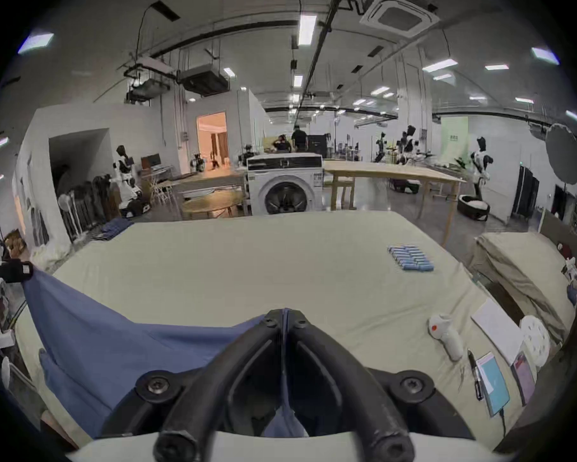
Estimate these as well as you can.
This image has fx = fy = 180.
The camera sees the point at (x=290, y=195) at a depth of 144 centimetres.
The distance from the camera to the point at (x=148, y=289) is 43 centimetres.
The camera's distance to the point at (x=314, y=143) comes out to 721 centimetres.
With the point at (x=444, y=245) set to zero depth, the point at (x=242, y=92) sits at 311 centimetres.
